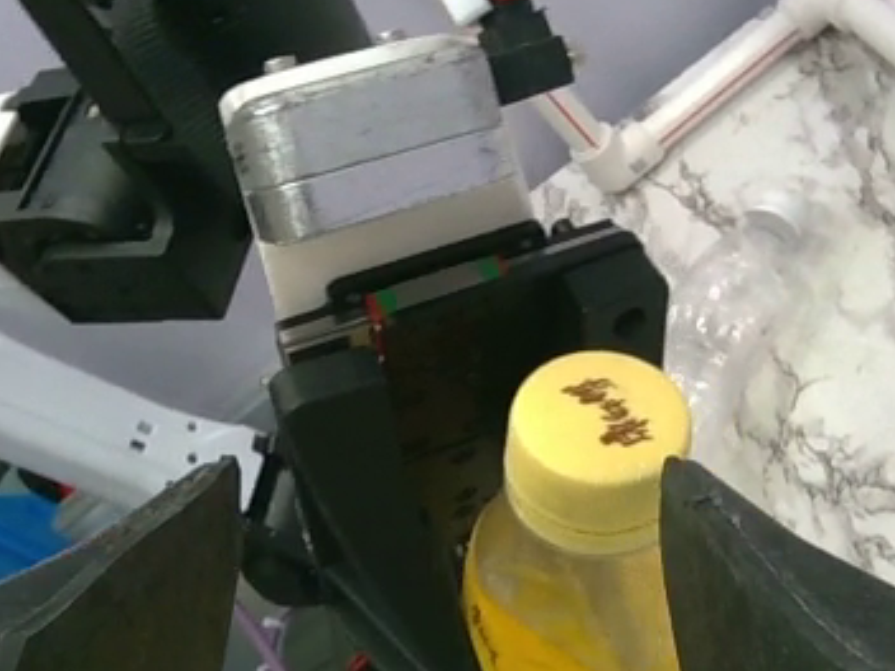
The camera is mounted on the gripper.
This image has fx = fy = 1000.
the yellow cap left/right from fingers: 2.4 centimetres to the right
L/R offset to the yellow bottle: 2.0 centimetres to the right
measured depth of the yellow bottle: 17.3 centimetres
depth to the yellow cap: 15.9 centimetres
